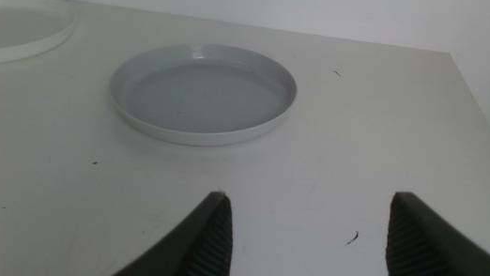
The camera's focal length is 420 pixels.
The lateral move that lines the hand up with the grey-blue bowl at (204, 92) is 100 mm to the left.
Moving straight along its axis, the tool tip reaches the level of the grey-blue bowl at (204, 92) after 326 mm.
